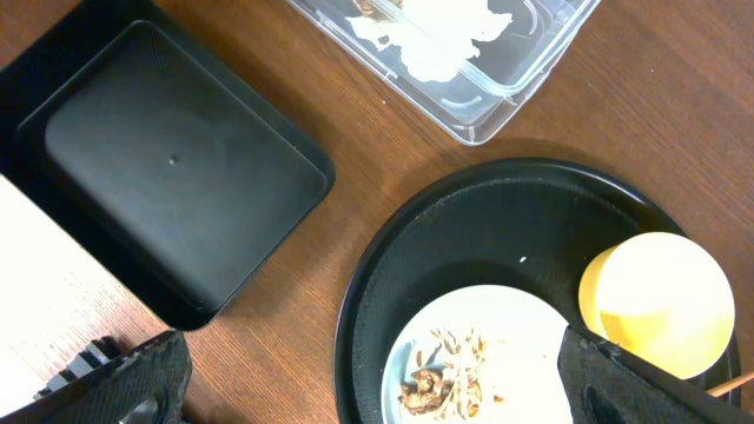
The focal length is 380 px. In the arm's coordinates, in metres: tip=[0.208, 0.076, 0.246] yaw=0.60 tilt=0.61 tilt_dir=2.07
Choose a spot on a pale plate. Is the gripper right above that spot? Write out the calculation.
Pale plate: at (514, 318)
Where the gripper would land: (356, 292)
Error right in the image ≈ 0.144 m
Error up in the image ≈ -0.022 m
Image right, in the arm's axes = (cos(yaw), sin(yaw)) = (cos(0.60), sin(0.60)) = (0.825, 0.565)
Image up, in the arm's axes = (-sin(yaw), cos(yaw)) = (-0.565, 0.825)
Move = error right × image right + error up × image up = 0.144 × (0.825, 0.565) + (-0.022) × (-0.565, 0.825) = (0.131, 0.063) m
Target = tip + move = (0.208, 0.076) + (0.131, 0.063) = (0.339, 0.139) m
Distance to move = √(0.131² + 0.063²) = 0.145 m
Lined up (within 0.02 m)? 0.145 ≥ 0.02, so no
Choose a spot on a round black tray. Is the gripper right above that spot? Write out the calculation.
Round black tray: at (511, 223)
Where the gripper would land: (356, 292)
Error right in the image ≈ 0.147 m
Error up in the image ≈ 0.066 m
Image right, in the arm's axes = (cos(yaw), sin(yaw)) = (cos(0.60), sin(0.60)) = (0.825, 0.565)
Image up, in the arm's axes = (-sin(yaw), cos(yaw)) = (-0.565, 0.825)
Move = error right × image right + error up × image up = 0.147 × (0.825, 0.565) + 0.066 × (-0.565, 0.825) = (0.084, 0.138) m
Target = tip + move = (0.208, 0.076) + (0.084, 0.138) = (0.292, 0.214) m
Distance to move = √(0.084² + 0.138²) = 0.162 m
Lined up (within 0.02 m)? 0.162 ≥ 0.02, so no
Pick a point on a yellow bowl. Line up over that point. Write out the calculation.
Yellow bowl: at (655, 296)
Where the gripper would land: (356, 292)
Error right in the image ≈ 0.279 m
Error up in the image ≈ -0.002 m
Image right, in the arm's axes = (cos(yaw), sin(yaw)) = (cos(0.60), sin(0.60)) = (0.825, 0.565)
Image up, in the arm's axes = (-sin(yaw), cos(yaw)) = (-0.565, 0.825)
Move = error right × image right + error up × image up = 0.279 × (0.825, 0.565) + (-0.002) × (-0.565, 0.825) = (0.231, 0.156) m
Target = tip + move = (0.208, 0.076) + (0.231, 0.156) = (0.439, 0.232) m
Distance to move = √(0.231² + 0.156²) = 0.279 m
Already lined up (within 0.02 m)? 0.279 ≥ 0.02, so no
